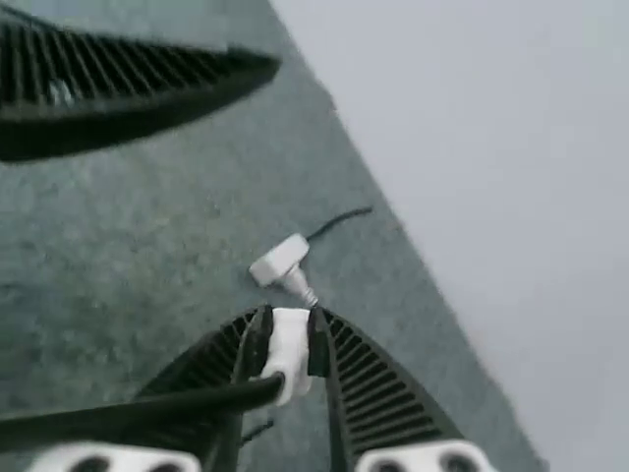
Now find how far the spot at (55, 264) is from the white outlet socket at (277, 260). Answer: ~0.149 m.
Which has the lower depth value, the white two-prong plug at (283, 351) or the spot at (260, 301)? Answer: The white two-prong plug at (283, 351).
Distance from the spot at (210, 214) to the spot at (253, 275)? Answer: ~0.061 m.
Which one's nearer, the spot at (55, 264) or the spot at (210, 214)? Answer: The spot at (55, 264).
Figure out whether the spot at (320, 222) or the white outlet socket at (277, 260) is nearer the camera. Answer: The white outlet socket at (277, 260).
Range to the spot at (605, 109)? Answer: ~0.360 m.
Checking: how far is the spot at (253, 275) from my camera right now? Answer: ~0.363 m.
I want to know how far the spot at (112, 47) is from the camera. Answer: ~0.098 m.
